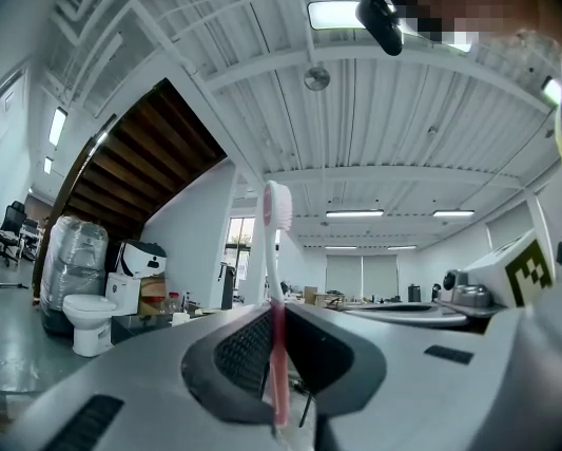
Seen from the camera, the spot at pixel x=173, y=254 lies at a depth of 1.94 m.
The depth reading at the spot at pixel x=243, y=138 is 1.88 m.
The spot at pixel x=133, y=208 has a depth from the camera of 2.04 m.
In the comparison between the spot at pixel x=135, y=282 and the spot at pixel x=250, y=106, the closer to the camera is the spot at pixel x=135, y=282.
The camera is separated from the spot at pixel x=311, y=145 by 2.06 m.
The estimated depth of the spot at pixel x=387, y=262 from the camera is 6.03 m.
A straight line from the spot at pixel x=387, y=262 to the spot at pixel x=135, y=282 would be 7.76 m long.
